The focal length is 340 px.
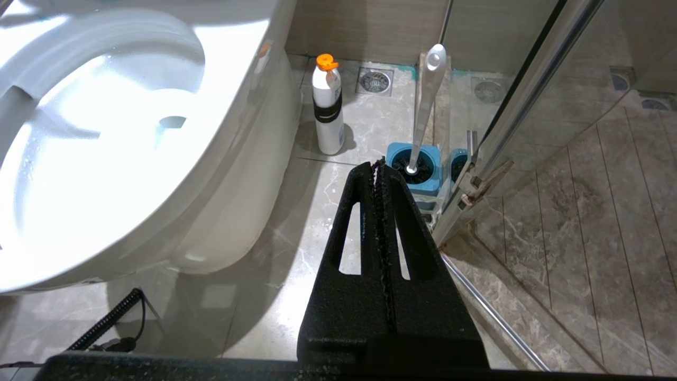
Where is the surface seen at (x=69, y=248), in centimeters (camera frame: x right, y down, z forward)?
(-26.1, 5.7, 32.5)

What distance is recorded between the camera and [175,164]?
0.37 metres

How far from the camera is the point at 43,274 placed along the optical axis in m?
0.31

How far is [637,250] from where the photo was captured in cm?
68.7

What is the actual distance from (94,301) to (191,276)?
0.21m

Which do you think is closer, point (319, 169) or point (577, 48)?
point (577, 48)

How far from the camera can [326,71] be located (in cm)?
60.8

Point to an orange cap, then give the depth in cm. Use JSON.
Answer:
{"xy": [326, 62], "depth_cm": 59.6}

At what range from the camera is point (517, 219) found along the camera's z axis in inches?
27.81

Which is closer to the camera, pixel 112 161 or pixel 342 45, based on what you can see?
pixel 112 161

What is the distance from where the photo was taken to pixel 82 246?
326mm

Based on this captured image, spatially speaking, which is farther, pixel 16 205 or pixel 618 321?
pixel 618 321

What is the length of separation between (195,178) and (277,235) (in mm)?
379

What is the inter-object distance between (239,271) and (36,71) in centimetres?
47.0

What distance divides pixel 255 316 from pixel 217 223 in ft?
0.73

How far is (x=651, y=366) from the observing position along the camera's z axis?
0.60 m

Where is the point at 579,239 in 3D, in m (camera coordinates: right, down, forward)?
(0.497, 0.101, 0.690)

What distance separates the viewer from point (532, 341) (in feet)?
1.94
